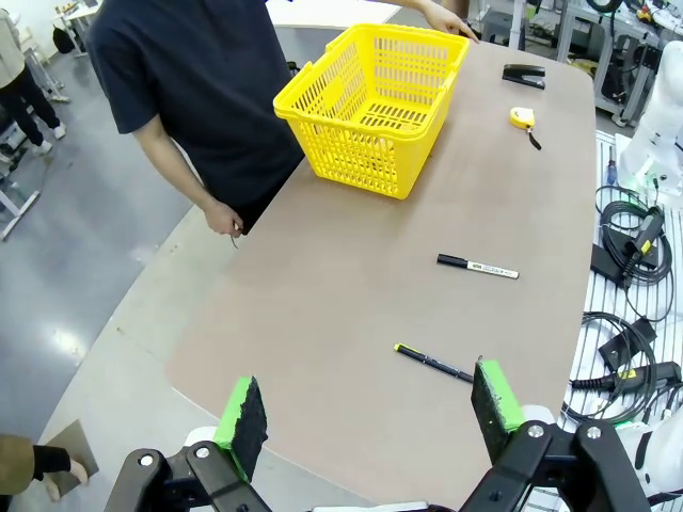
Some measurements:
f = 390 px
### Is point [499, 248] more distant from the camera than 0.4 m? Yes or no?
yes

### Judging by depth only, is the yellow-tipped pen at [432, 364] nearer to the viewer than the person at [183, 75]? Yes or no?
yes

### distance from camera to point [519, 256]?
0.606 m

### How much further from the lens than point [601, 408] is point [562, 150]?
0.157 m

### Can you see whether point [100, 246] or point [402, 61] is farther from the camera?
point [100, 246]

### Estimate the distance that separates the yellow-tipped pen at [432, 364] and point [601, 408].
0.377 m

### Give me the direct distance from the person at [183, 75] to point [519, 256].
0.692 m

### Find the distance between point [562, 150] and point [100, 246].
2.251 m

